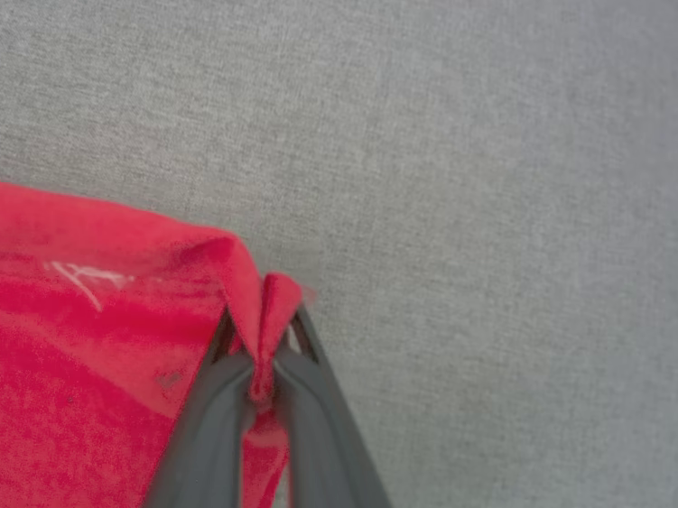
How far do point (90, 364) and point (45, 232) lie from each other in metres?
0.050

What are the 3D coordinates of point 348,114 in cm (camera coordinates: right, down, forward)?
(0.3, -6.0, 19.5)

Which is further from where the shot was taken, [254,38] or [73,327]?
[254,38]

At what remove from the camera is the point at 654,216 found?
9.26 inches

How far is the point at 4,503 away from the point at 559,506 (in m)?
0.215

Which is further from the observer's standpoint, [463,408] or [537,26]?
[537,26]

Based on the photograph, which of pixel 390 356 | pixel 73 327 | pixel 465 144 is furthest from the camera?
pixel 465 144

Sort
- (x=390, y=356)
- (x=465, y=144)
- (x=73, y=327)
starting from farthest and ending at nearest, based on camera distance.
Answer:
(x=465, y=144)
(x=390, y=356)
(x=73, y=327)

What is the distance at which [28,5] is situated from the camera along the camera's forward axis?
0.164 meters

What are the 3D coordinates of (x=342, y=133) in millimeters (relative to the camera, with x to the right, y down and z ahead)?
(1, -51, 192)

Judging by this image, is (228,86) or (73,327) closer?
(73,327)

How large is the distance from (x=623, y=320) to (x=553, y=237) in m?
0.049

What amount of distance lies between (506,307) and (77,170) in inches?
7.15

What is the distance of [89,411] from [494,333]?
162 mm

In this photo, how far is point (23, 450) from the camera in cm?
13.6

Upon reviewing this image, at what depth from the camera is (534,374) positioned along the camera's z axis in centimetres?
19.8

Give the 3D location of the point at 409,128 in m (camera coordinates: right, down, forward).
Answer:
(0.029, -0.054, 0.202)

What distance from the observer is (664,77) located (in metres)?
0.259

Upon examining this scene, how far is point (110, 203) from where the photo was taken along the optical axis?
0.474 ft

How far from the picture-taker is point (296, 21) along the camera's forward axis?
0.198 metres

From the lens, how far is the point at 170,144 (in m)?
0.168

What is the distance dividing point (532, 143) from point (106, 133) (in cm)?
18.6

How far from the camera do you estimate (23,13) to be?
0.162 meters
